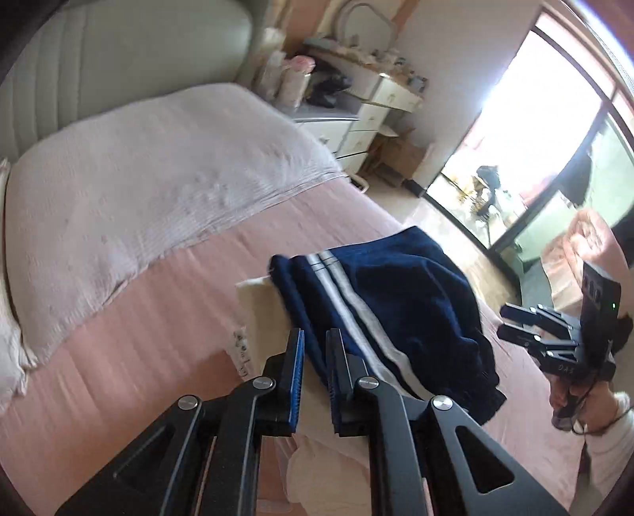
Can you see the pink bed? -> Yes
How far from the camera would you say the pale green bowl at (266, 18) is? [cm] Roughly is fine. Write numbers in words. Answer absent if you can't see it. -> absent
Find the distance between point (256, 268) and point (511, 232). [cm] Roughly is fine. Write numbers in words. -> Two hundred twenty-seven centimetres
